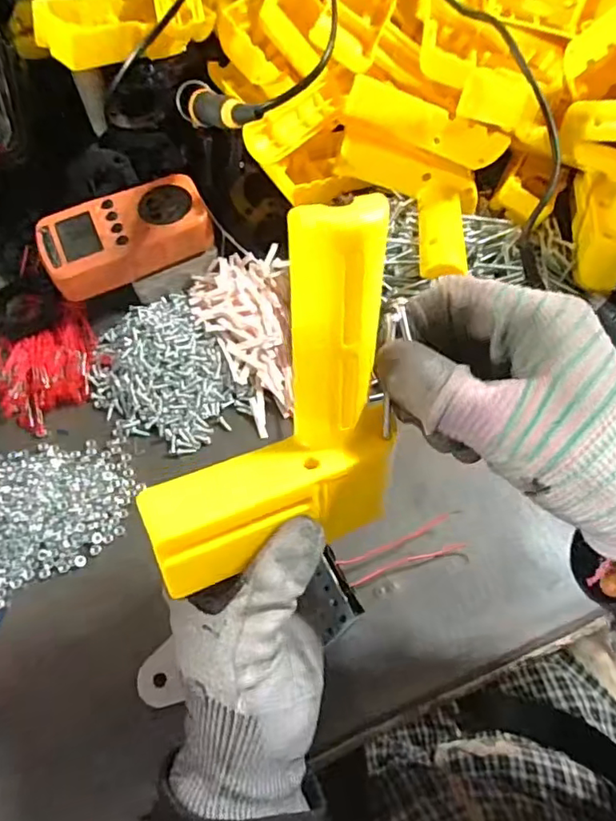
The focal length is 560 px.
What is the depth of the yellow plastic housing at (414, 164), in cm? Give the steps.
Edge pixels: (473, 122), (422, 276)
Physical size ≈ 11.3 cm
Size in the image = √((473 - 422)² + (276 - 122)²) = 162 px
Distance from the camera = focal length · physical size / size in the image = 560 · 11.3 / 162 = 39.1 cm
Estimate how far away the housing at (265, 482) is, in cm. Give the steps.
Edge pixels: (384, 196), (171, 598)
Physical size ≈ 18.1 cm
Size in the image = √((384 - 171)² + (598 - 196)²) = 455 px
Distance from the camera = focal length · physical size / size in the image = 560 · 18.1 / 455 = 22.3 cm
